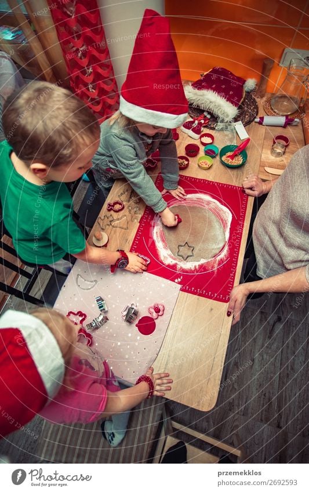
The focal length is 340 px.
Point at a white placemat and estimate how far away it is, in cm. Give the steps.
Position in the image: (116, 298)
Endpoints: (76, 261), (155, 357)
Size in the image = √((155 - 76)² + (357 - 261)²) = 124 px
Real size ≈ 44.2 cm
Distance = focal length × real size / size in the image = 340 × 44.2 / 124 = 121.2 cm
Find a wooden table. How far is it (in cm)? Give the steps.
Position in the image: (191, 311)
Endpoints: (189, 404), (205, 130)
Size in the image = √((205 - 189)² + (404 - 130)²) = 274 px
Real size ≈ 92.4 cm
Distance = focal length × real size / size in the image = 340 × 92.4 / 274 = 114.7 cm
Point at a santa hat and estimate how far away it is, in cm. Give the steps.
Position in the image: (154, 77)
Endpoints: (151, 10), (156, 126)
Size in the image = √((156 - 151)² + (126 - 10)²) = 116 px
Real size ≈ 37.7 cm
Distance = focal length × real size / size in the image = 340 × 37.7 / 116 = 110.5 cm
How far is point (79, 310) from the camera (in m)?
1.222
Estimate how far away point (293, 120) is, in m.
1.547
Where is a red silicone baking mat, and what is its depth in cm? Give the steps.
Position in the image: (196, 237)
Endpoints: (181, 290), (212, 182)
Size in the image = √((212 - 181)² + (290 - 182)²) = 112 px
Real size ≈ 42.8 cm
Distance = focal length × real size / size in the image = 340 × 42.8 / 112 = 129.9 cm
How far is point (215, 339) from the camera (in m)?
1.145
